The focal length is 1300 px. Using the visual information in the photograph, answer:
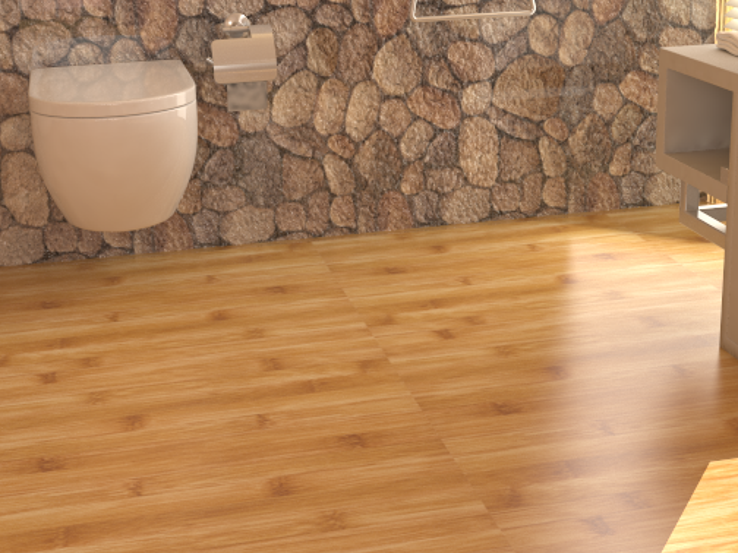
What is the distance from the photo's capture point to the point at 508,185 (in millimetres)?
3532

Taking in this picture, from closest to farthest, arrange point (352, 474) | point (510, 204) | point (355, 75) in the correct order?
1. point (352, 474)
2. point (355, 75)
3. point (510, 204)

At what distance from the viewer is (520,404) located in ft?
8.05

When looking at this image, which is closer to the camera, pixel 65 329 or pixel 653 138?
pixel 65 329

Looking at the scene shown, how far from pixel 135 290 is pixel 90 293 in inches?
4.3

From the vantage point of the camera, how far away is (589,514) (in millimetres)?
2066

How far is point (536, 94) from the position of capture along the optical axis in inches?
136

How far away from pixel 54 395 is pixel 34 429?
0.15m

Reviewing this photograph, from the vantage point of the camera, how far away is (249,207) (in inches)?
133

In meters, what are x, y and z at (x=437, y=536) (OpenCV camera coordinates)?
(0.10, 0.40, 2.01)

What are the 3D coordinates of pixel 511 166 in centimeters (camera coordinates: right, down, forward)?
(39, -30, 352)

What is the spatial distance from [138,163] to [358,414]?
2.58 ft

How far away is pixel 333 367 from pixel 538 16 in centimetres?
126

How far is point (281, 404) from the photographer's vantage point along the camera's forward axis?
2479mm

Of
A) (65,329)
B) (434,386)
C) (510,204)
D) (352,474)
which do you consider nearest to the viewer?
(352,474)

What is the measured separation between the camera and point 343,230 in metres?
3.46

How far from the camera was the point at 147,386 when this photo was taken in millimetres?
2571

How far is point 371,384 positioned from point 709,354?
2.28 ft

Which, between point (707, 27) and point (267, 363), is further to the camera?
point (707, 27)

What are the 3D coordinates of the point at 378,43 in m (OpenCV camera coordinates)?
(0.02, -0.60, 3.32)

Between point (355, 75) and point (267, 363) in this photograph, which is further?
point (355, 75)

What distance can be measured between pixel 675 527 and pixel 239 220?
1672 mm

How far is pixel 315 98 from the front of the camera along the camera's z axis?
10.9ft
